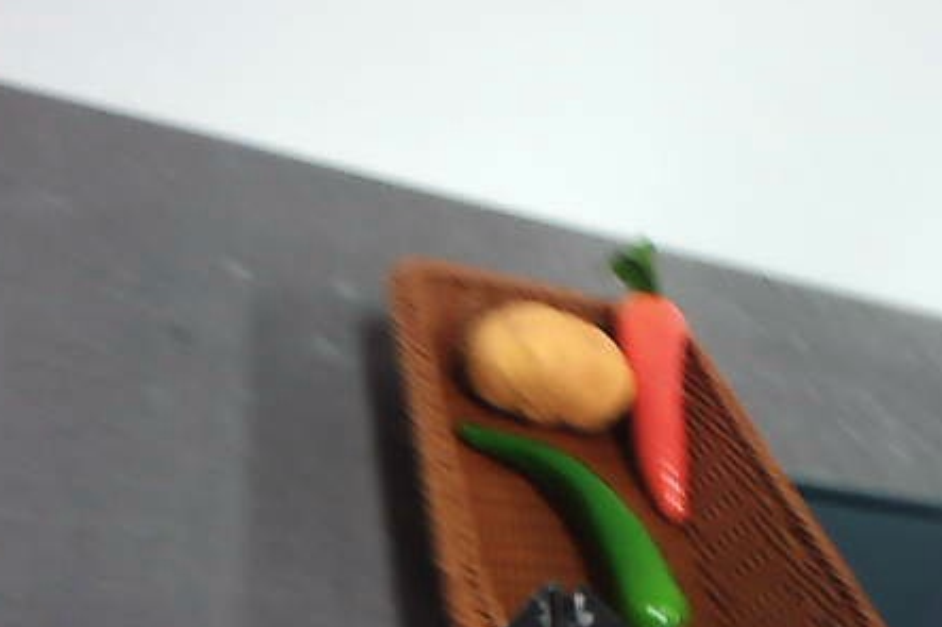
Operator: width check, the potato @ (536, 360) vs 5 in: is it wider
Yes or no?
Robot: no
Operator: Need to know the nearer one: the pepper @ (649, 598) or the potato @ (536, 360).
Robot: The pepper is in front.
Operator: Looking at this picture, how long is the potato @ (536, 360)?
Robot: Maybe 3.8 in.
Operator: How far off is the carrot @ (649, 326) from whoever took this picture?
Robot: Roughly 21.4 in from the viewpoint.
